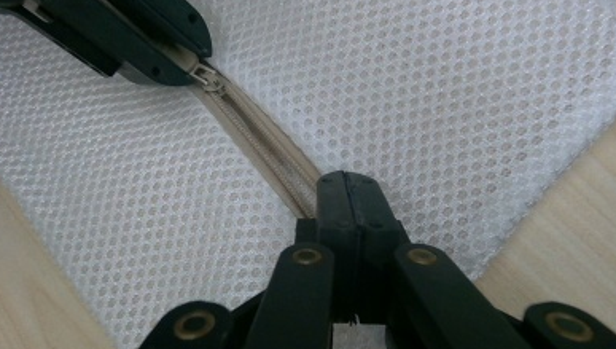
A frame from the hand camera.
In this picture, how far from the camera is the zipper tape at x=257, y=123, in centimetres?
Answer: It's 12.0 cm away.
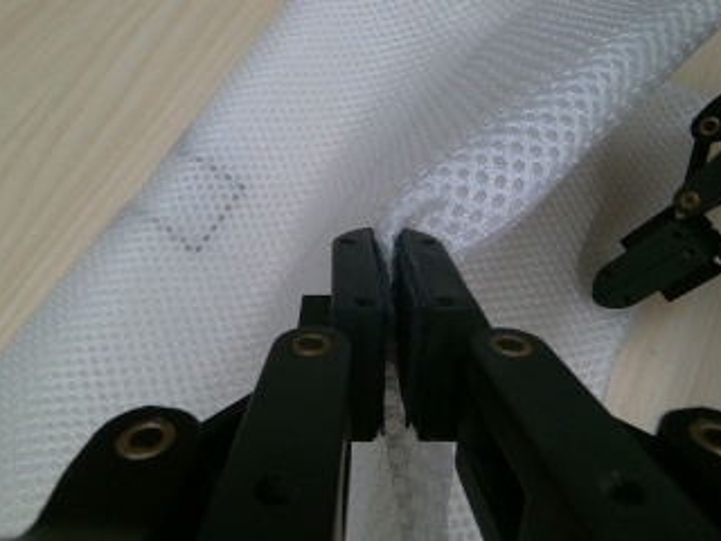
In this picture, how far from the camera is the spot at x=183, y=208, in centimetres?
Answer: It's 19.2 cm away.
